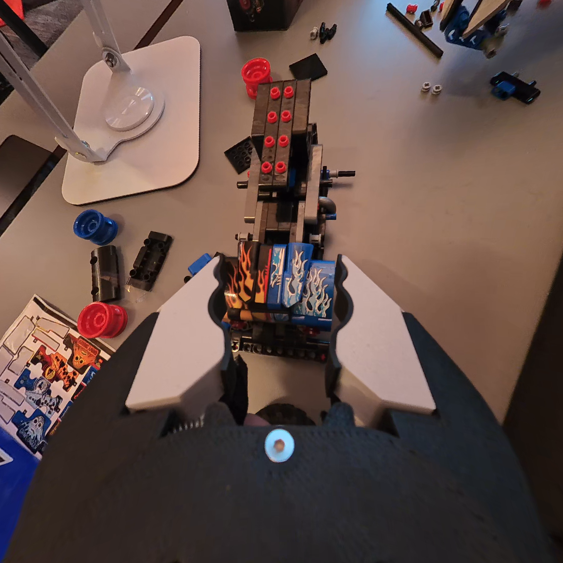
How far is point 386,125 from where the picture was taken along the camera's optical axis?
22.3 centimetres

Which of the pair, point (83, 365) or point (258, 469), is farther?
point (83, 365)

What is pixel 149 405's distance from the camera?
0.060 m

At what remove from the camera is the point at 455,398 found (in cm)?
6.2

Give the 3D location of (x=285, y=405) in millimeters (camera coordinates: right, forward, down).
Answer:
(3, 161, 84)

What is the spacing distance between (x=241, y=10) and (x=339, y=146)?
215 mm

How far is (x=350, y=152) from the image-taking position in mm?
222

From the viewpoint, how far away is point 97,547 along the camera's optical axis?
0.122 feet

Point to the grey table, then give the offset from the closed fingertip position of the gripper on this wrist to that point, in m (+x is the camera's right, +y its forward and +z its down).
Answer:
[426,213], offset (0.120, 0.043, -0.041)

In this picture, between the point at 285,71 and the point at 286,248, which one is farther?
the point at 285,71

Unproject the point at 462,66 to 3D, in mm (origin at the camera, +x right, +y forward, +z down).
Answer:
(172, 224, -204)

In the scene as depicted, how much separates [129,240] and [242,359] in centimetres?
17.0

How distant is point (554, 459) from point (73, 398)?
1.112ft

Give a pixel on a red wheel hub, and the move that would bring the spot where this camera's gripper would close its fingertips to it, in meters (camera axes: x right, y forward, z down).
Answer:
(102, 320), offset (-0.158, 0.056, 0.049)

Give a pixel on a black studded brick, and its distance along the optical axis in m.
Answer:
(150,260), 0.225 m

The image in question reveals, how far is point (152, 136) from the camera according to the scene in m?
0.268

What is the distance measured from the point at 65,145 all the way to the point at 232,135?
0.171 meters

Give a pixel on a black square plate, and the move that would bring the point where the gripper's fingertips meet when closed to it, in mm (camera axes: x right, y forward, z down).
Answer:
(240, 154), offset (-42, 90, -115)

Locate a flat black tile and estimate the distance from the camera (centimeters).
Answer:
(308, 66), 25.6 centimeters

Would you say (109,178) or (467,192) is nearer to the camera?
(467,192)

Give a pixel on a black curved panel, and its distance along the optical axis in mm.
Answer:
(105,272), 224 mm

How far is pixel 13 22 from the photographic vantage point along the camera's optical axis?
3.773 ft

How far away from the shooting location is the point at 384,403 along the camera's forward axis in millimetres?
61
